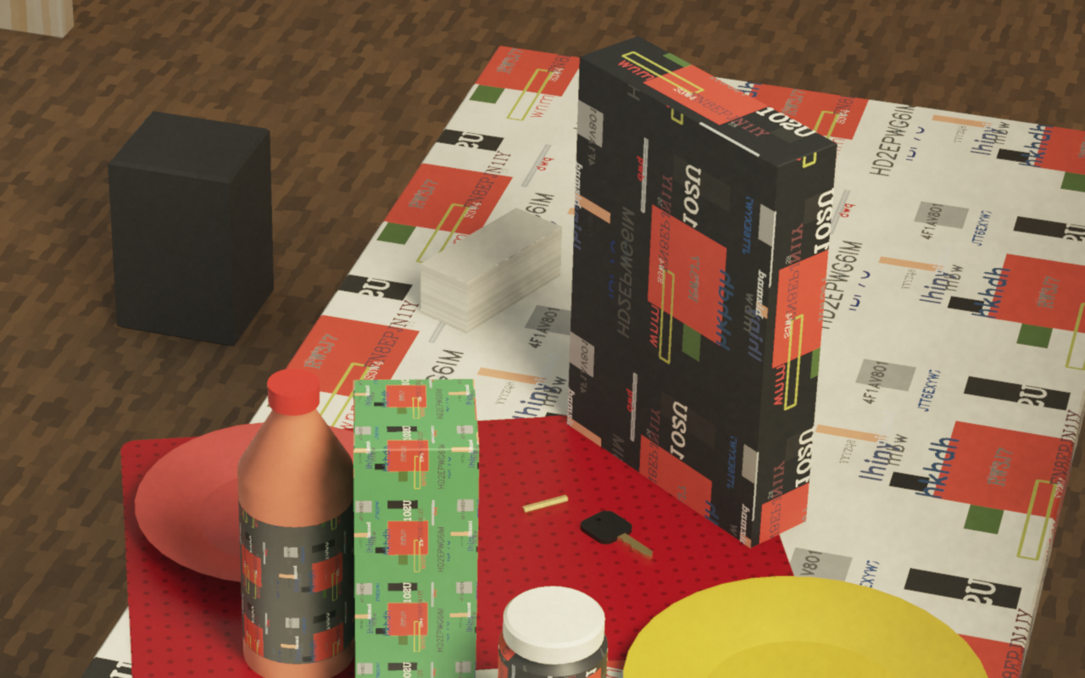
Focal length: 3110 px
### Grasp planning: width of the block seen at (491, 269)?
6 cm.

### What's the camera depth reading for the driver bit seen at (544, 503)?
202 cm.

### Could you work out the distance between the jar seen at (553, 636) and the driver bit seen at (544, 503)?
30 cm.

